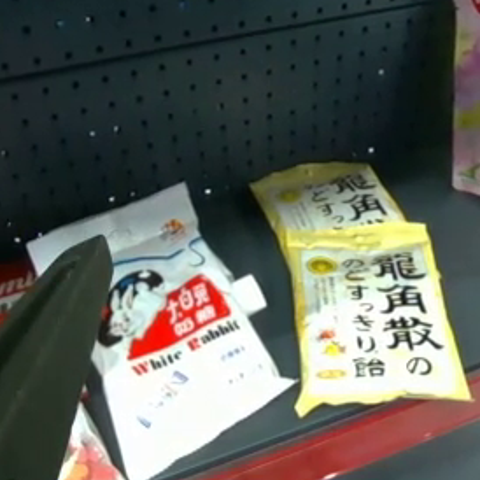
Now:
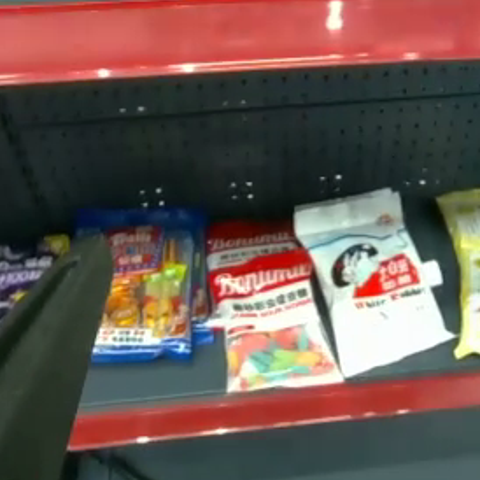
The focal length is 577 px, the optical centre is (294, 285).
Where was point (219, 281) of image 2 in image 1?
out of view
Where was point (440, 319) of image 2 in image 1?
[269, 362]
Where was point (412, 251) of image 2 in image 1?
[214, 268]
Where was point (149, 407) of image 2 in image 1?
out of view
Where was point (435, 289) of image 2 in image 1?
[255, 318]
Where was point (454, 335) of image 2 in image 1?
[293, 382]
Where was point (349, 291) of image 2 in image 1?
[123, 350]
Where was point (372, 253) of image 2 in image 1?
[154, 282]
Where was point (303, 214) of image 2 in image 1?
[42, 243]
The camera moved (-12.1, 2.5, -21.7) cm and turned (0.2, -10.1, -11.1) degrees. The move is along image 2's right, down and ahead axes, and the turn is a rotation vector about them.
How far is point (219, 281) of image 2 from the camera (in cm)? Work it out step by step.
Same point in image 1: out of view, so can't triangulate
Estimated depth ≈ 67.5 cm
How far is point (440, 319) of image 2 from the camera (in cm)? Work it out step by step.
Same point in image 1: (269, 362)
Lens distortion: small
Without the rotation = (269, 362) rotated by (-0.2, 10.1, 11.1) degrees = (356, 368)
Parallax in x = 356 - 440 = -84 px
Pixels from centre = 356 - 294 = 62 px
Depth = (focal length × move right - pixels from centre × move ahead) / parallax = (577 × (-12.1) - 62 × (-21.7)) / (-84) = (-6981.7 - (-1345.4)) / (-84) = -5636.3 / (-84) = 67.1 cm
